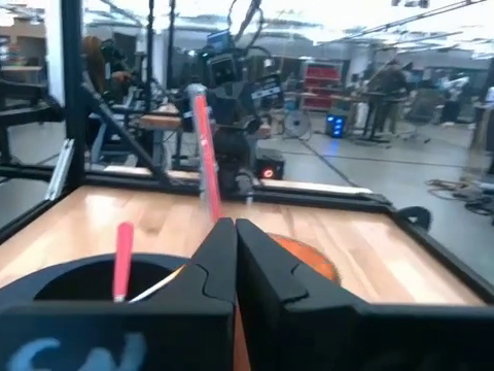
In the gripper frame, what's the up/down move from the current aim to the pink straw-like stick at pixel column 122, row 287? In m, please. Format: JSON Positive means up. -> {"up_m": -0.168}
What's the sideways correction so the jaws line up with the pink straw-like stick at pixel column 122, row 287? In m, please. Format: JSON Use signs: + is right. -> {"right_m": -0.091}
